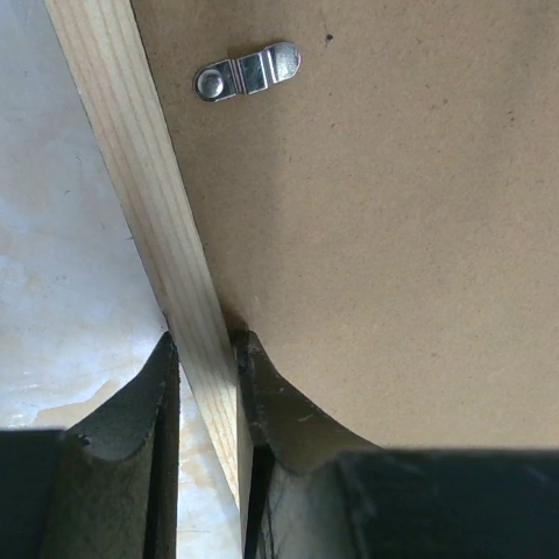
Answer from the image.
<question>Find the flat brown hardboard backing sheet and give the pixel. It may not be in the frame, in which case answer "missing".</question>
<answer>x=466, y=256</answer>
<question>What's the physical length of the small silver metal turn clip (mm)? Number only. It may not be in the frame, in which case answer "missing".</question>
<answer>25</answer>
